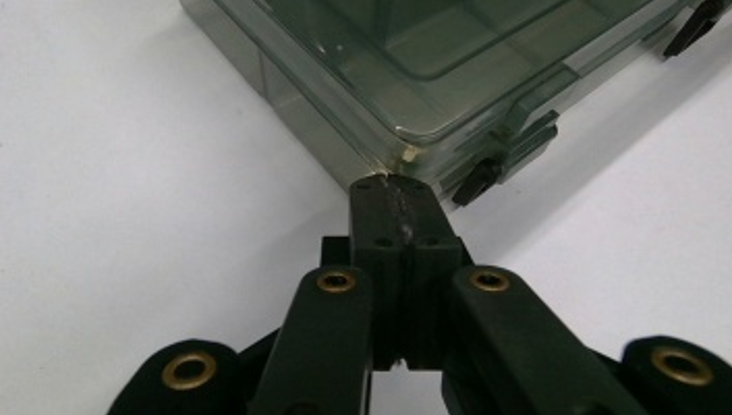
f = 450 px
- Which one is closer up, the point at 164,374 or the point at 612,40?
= point at 164,374
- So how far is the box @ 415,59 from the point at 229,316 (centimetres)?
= 11.4
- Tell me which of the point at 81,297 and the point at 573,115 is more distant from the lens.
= point at 573,115
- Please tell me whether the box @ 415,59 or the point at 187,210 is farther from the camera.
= box @ 415,59
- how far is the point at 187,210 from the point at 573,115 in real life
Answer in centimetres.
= 13.8
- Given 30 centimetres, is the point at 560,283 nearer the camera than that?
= Yes.
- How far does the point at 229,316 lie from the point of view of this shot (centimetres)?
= 12.0
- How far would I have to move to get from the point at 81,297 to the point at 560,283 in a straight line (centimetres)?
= 13.5
